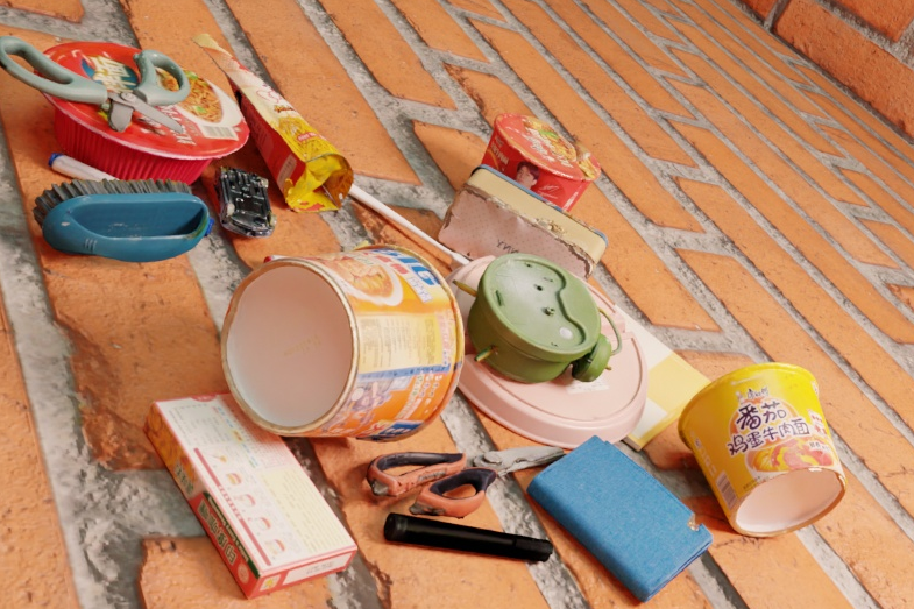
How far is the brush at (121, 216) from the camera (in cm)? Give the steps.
Edge pixels: (35, 220), (211, 220)
Physical size across the view ≈ 14.2 cm
Size in pixels = 211 − 35 = 176 px
Focal length ≈ 1070 px
Distance from the camera = focal length × physical size ÷ size in pixels = 1070 × 14.2 ÷ 176 = 86.3 cm
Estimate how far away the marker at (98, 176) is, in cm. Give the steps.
Edge pixels: (35, 218), (191, 187)
Physical size across the view ≈ 13.9 cm
Size in pixels = √((191 − 35)² + (218 − 187)²) = 159 px
Distance from the camera = focal length × physical size ÷ size in pixels = 1070 × 13.9 ÷ 159 = 93.5 cm
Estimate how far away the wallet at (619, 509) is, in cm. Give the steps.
Edge pixels: (561, 457), (680, 572)
Physical size across the view ≈ 13.5 cm
Size in pixels = √((680 − 561)² + (572 − 457)²) = 165 px
Distance from the camera = focal length × physical size ÷ size in pixels = 1070 × 13.5 ÷ 165 = 87.5 cm
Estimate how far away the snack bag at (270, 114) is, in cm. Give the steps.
Edge pixels: (204, 33), (304, 211)
Physical size across the view ≈ 20.9 cm
Size in pixels = √((304 − 204)² + (211 − 33)²) = 204 px
Distance from the camera = focal length × physical size ÷ size in pixels = 1070 × 20.9 ÷ 204 = 109.6 cm
